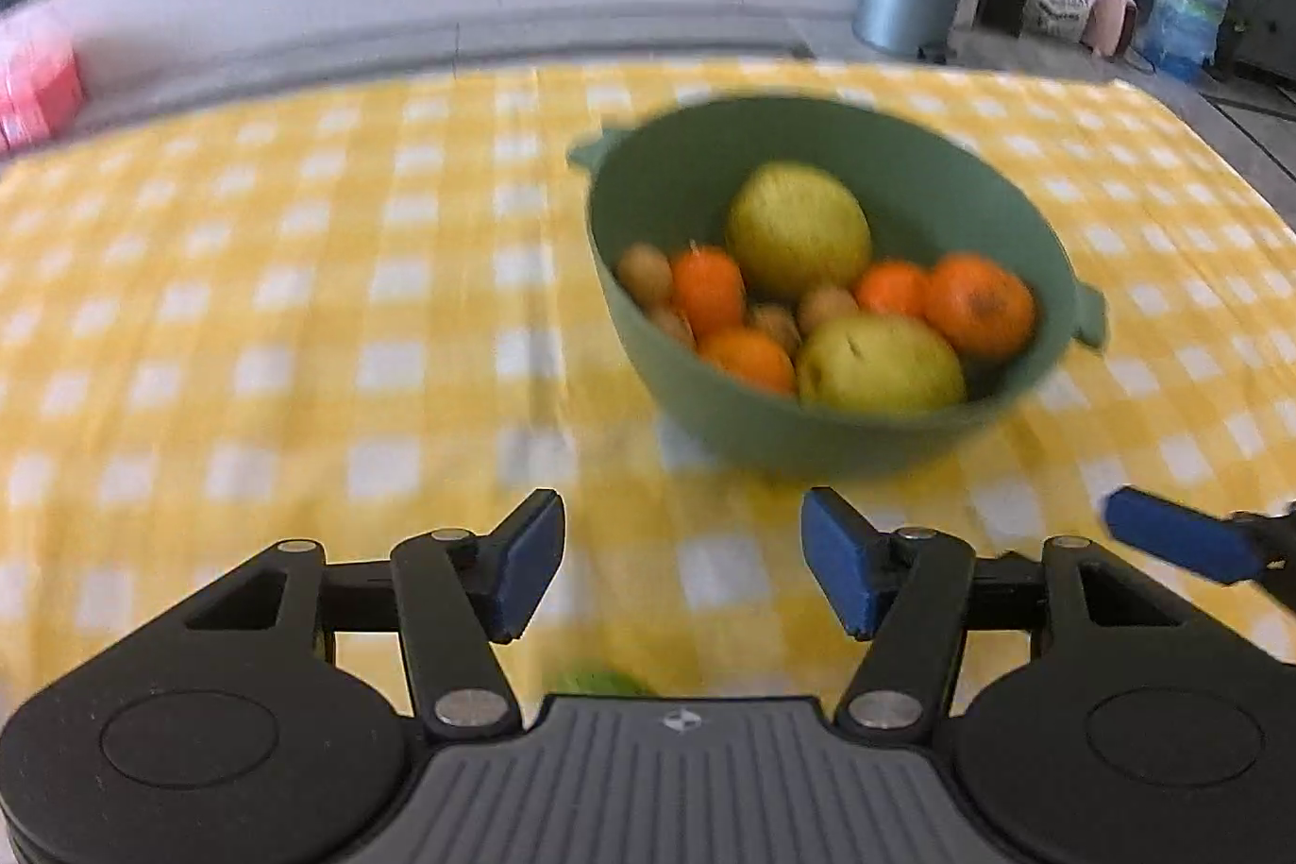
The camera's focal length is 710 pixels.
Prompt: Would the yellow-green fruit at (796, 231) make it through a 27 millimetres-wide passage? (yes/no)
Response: no

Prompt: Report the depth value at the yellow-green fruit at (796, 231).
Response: 301 millimetres

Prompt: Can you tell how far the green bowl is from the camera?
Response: 308 millimetres

